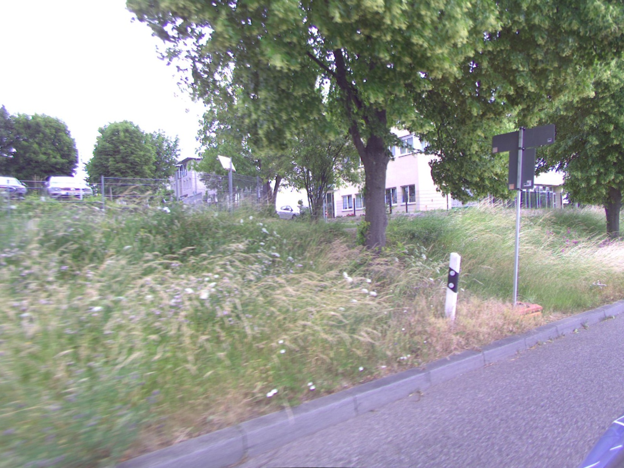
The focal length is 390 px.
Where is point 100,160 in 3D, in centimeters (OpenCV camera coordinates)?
(-2128, -715, 3913)

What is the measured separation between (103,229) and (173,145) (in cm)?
4616

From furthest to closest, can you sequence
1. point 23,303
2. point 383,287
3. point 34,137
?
1. point 34,137
2. point 383,287
3. point 23,303

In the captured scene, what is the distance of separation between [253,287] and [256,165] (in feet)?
61.2

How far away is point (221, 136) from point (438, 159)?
18.6 feet

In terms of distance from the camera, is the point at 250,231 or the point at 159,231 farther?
the point at 250,231

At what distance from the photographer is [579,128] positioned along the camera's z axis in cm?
1575

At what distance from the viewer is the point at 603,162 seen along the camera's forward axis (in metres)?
13.9

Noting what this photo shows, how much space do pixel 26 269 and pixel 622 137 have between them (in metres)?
16.7

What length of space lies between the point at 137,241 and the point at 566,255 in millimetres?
9842

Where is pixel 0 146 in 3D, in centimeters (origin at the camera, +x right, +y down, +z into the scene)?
(-3527, -958, 4407)

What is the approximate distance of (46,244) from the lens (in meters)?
5.46

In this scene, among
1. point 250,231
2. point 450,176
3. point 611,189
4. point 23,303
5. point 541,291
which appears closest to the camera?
point 23,303

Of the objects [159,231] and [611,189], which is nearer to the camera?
[159,231]

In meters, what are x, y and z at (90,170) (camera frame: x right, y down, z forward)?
(-22.70, -6.25, 39.90)

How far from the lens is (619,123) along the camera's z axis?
13240 millimetres

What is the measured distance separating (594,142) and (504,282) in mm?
9332

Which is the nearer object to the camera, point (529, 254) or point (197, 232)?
point (197, 232)

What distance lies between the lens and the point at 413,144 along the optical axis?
21.6 feet

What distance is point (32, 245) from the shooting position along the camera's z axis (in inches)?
210

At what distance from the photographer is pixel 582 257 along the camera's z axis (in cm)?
918

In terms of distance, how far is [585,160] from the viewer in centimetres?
1453

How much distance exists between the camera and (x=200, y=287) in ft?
18.4
